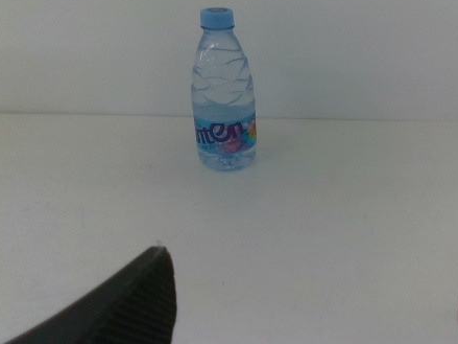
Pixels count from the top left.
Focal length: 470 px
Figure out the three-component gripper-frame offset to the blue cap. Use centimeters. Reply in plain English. The blue cap is 8.3 centimeters left, 4.3 centimeters up and 37.8 centimeters forward.
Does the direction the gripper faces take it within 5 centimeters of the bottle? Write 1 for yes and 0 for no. 0
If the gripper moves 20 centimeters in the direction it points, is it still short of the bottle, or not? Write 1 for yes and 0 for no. 1
